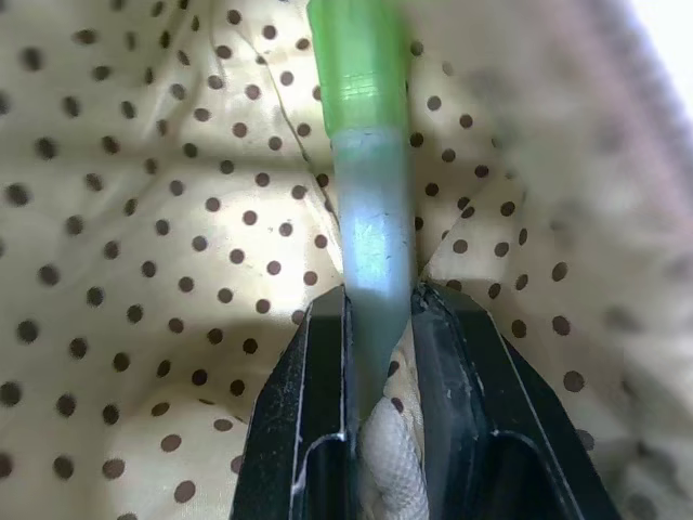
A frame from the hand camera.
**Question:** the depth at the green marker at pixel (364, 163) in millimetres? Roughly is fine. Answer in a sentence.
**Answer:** The depth of the green marker at pixel (364, 163) is 96 mm.

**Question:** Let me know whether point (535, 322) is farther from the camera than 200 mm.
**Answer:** no

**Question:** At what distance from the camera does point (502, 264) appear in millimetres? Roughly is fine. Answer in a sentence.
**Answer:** Seen from the camera, point (502, 264) lies at a depth of 107 mm.

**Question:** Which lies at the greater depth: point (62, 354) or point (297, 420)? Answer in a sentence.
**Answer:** Between point (62, 354) and point (297, 420), the greater distance from the camera belongs to point (62, 354).

